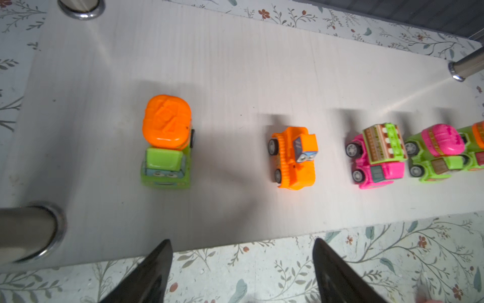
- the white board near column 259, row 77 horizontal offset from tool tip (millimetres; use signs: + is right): +19
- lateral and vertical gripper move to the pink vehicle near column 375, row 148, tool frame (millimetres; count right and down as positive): [+112, -27]
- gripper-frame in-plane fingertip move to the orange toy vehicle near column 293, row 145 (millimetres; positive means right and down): [+39, -35]
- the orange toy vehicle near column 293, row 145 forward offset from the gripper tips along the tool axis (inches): 2.0
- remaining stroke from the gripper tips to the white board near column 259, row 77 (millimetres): 112
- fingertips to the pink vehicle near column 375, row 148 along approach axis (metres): 0.064
